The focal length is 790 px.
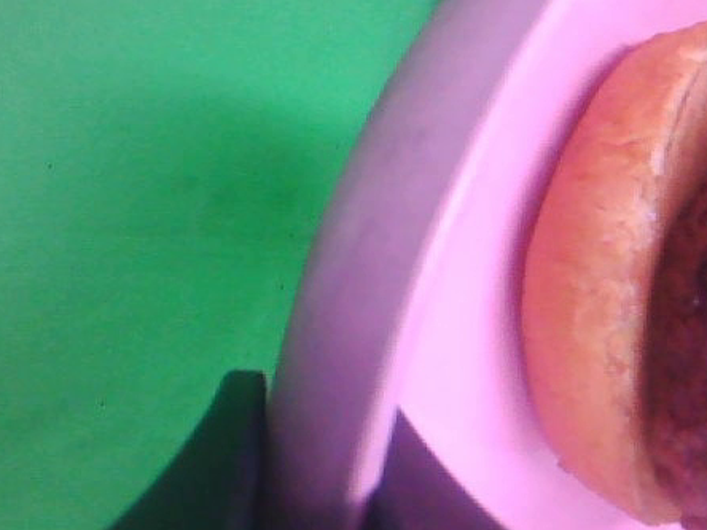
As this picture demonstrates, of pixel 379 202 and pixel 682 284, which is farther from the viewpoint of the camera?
pixel 682 284

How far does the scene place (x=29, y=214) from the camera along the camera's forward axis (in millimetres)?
271

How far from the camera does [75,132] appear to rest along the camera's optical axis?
27.7cm

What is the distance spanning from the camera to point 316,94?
1.175 ft

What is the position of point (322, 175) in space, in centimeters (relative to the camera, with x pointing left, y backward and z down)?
(1.5, -37.3, -4.2)

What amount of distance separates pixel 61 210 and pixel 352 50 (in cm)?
16.0

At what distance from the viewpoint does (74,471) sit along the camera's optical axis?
307mm

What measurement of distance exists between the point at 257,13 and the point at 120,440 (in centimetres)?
18.3

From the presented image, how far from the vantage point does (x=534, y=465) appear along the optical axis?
0.16 metres

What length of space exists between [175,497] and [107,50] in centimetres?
23.4

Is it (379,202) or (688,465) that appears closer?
(379,202)

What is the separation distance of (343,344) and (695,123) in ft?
0.27

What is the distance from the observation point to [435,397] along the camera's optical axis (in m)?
0.14

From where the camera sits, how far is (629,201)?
13.4cm

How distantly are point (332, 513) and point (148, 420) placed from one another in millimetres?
259

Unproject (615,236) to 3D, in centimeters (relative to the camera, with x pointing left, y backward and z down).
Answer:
(-4.3, -13.4, -0.5)

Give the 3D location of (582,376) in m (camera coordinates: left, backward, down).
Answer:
(-0.039, -0.143, 0.019)

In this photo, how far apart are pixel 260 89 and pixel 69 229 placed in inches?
4.03

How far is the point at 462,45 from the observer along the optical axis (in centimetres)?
9.4

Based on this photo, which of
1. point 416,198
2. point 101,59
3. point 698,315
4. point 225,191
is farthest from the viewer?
point 225,191

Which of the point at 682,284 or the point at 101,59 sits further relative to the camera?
the point at 101,59

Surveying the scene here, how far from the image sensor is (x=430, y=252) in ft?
0.27

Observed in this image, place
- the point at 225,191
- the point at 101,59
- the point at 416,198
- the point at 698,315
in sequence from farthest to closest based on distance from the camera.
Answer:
the point at 225,191 > the point at 101,59 > the point at 698,315 > the point at 416,198
